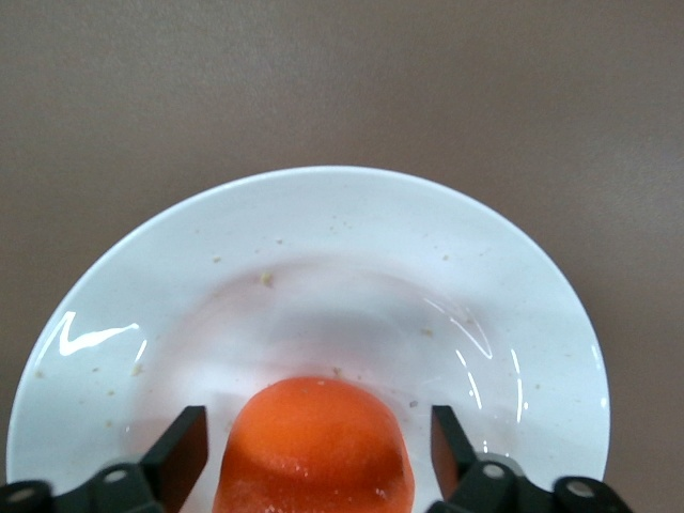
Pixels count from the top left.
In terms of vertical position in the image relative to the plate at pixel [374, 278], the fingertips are further down.
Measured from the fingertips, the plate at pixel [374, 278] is 0.060 meters away.
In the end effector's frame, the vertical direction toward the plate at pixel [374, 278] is up.
